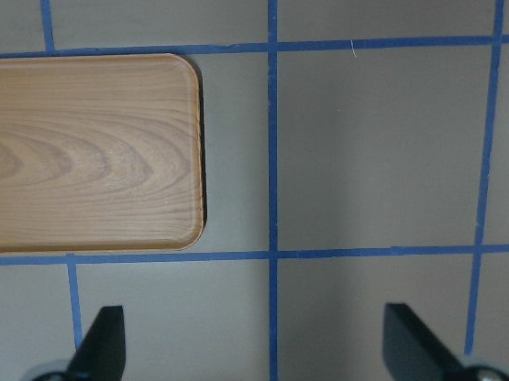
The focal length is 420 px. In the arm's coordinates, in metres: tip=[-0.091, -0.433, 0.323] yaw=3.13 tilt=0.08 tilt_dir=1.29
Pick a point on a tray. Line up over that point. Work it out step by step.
Tray: pixel (60, 154)
Where the gripper would land: (234, 161)
Error right in the image: about -0.199 m
Error up in the image: about 0.012 m
Image right, in the arm's axes = (cos(yaw), sin(yaw)) = (cos(3.13), sin(3.13)) = (-1.000, 0.012)
Image up, in the arm's axes = (-sin(yaw), cos(yaw)) = (-0.012, -1.000)
Move = error right * image right + error up * image up = -0.199 * (-1.000, 0.012) + 0.012 * (-0.012, -1.000) = (0.199, -0.014) m
New position = tip + move = (-0.091, -0.433) + (0.199, -0.014) = (0.108, -0.447) m
Distance to move = sqrt(0.199^2 + (-0.014)^2) = 0.199 m
Already lined up (within 0.02 m)? 0.199 >= 0.02, so no
